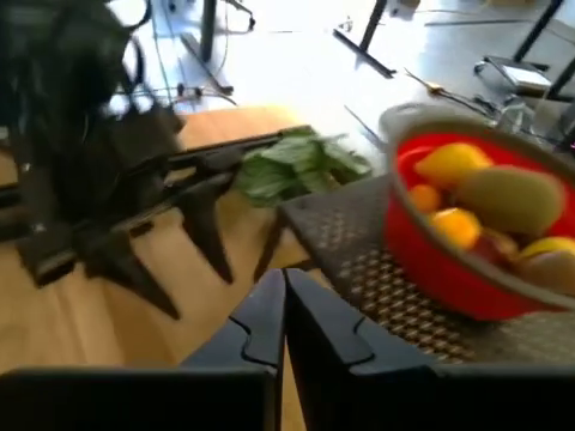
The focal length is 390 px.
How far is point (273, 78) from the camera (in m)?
2.518
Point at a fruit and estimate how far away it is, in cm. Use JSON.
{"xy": [455, 159], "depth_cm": 34.1}
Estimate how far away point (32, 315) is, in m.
0.387
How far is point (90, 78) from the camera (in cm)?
25.8
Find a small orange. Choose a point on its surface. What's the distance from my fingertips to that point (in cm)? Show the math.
Where the fingertips would meet: pixel (289, 282), depth ~ 10.9 cm
Small orange: pixel (455, 222), depth ~ 28.0 cm
Forward = object depth - fingertip depth = 28.0 - 10.9 = 17.1 cm
Right of the fingertips ~ 13.7 cm
Down from the fingertips ~ -1.4 cm
Straight-line distance = sqrt(forward**2 + right**2 + down**2) = sqrt(17.1**2 + 13.7**2 + (-1.4)**2) = 22.0 cm
